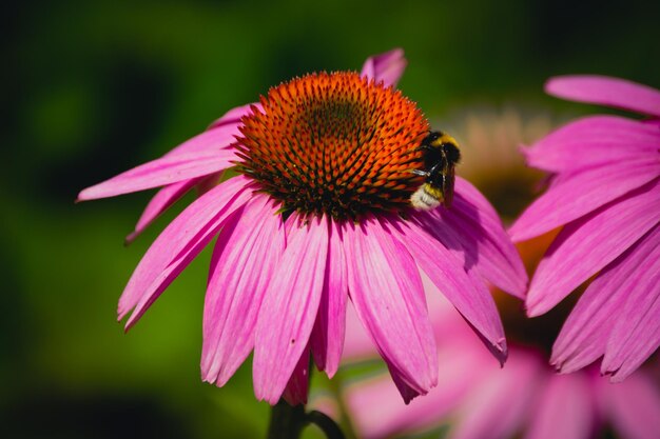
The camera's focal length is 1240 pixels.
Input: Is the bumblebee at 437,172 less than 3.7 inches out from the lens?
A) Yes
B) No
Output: B)
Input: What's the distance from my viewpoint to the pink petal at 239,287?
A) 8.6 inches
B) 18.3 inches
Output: A)
